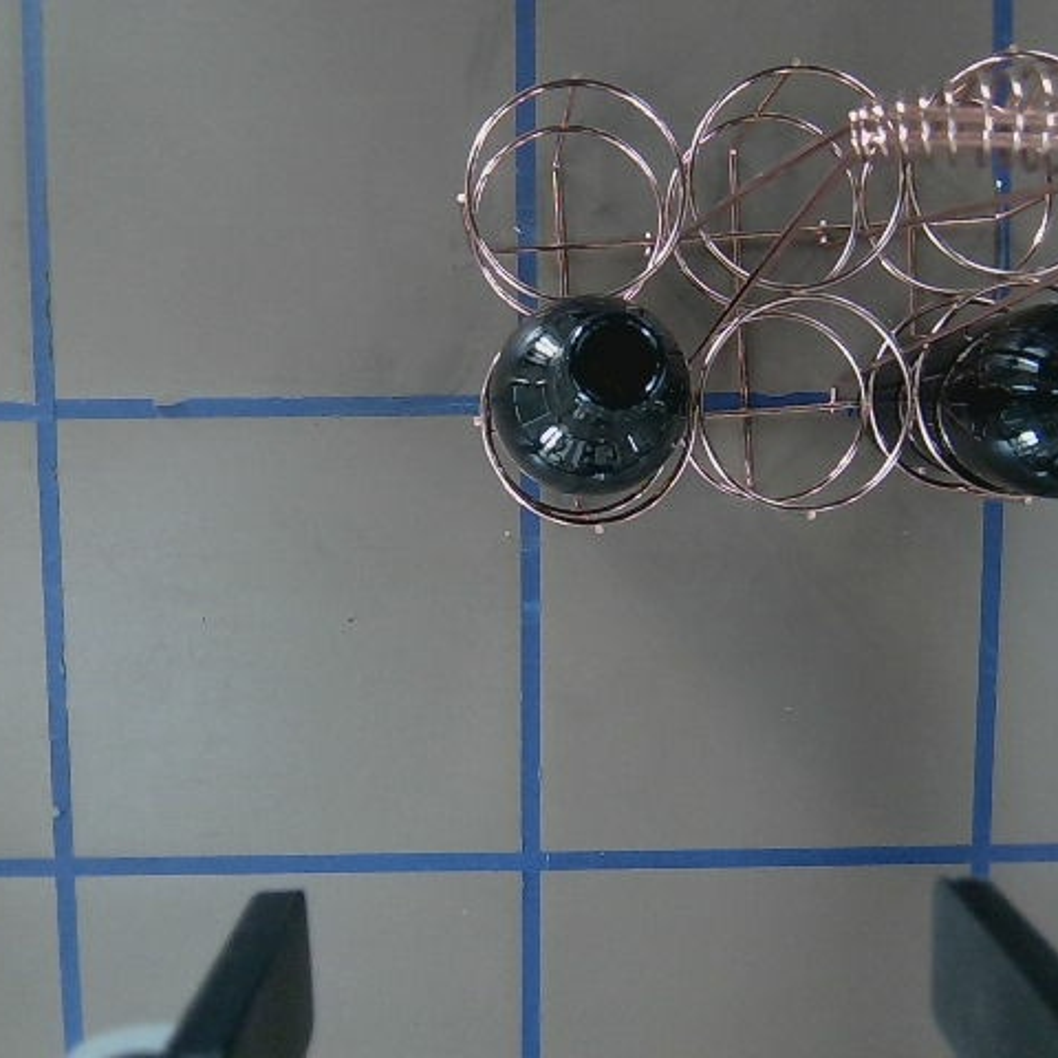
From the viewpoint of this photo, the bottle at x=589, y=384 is 0.26 meters away.
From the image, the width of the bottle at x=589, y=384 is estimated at 0.07 meters.
